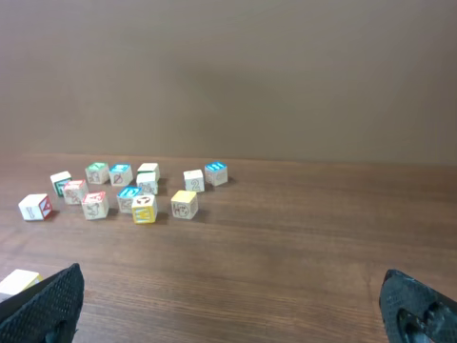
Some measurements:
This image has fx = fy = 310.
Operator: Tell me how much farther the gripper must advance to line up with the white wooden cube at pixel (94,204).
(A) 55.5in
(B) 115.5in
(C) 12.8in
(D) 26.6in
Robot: (C)
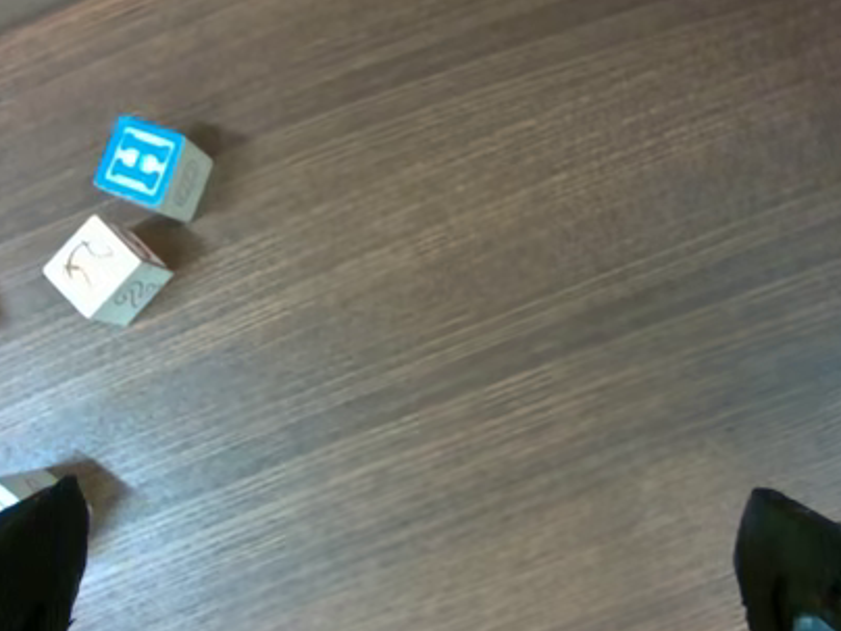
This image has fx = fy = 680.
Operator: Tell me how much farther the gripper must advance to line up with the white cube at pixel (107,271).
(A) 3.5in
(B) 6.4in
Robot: (B)
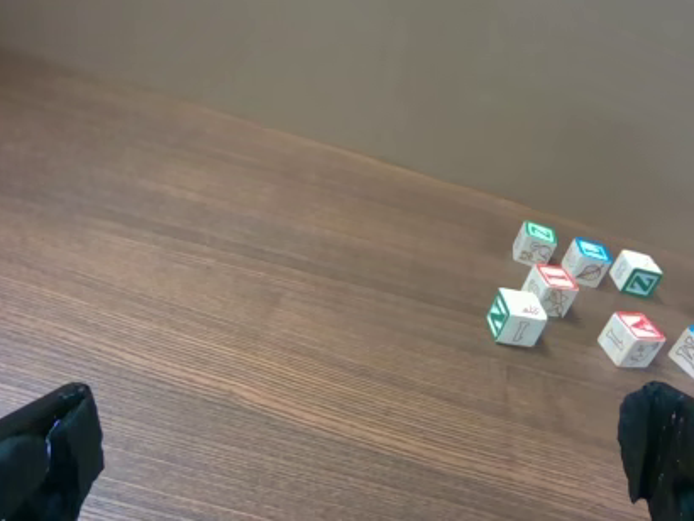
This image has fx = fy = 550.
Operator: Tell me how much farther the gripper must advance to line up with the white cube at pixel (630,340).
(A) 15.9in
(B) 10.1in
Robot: (B)
